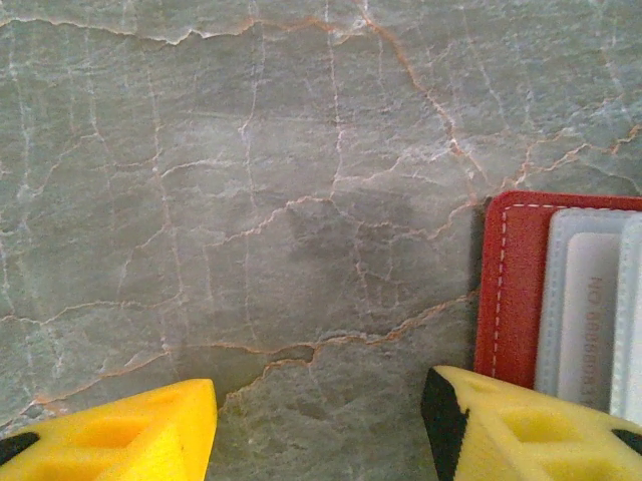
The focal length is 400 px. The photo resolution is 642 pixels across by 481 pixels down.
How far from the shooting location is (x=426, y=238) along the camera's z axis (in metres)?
0.09

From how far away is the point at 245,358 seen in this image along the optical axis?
9.7 centimetres

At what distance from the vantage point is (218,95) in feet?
0.32

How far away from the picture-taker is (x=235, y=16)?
0.316ft

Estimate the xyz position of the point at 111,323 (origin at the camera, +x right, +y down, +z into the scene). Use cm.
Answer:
(-5.2, 2.1, 10.0)

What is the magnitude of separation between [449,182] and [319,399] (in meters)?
0.06

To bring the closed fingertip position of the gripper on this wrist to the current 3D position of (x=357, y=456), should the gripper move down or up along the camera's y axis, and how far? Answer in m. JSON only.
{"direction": "down", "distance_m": 0.018}

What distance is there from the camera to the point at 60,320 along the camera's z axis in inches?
3.98

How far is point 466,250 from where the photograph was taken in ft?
0.30

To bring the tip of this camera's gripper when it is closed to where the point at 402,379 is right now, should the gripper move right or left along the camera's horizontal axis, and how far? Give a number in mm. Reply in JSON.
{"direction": "right", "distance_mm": 20}

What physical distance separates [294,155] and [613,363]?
3.30 inches

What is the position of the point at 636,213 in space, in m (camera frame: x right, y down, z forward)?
(0.069, -0.006, 0.084)

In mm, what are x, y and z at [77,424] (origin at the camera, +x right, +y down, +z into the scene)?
(-42, 32, 68)

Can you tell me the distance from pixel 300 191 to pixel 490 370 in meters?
0.06

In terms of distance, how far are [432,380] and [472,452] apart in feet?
0.07

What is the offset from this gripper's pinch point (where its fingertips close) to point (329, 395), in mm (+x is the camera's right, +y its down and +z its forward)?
(2, 3, 2)

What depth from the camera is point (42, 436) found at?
0.07m

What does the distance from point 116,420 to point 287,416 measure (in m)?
0.04

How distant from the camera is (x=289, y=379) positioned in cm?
9.6

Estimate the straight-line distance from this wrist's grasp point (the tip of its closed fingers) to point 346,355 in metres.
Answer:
0.01

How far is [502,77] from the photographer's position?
92 millimetres

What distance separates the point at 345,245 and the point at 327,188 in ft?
0.05
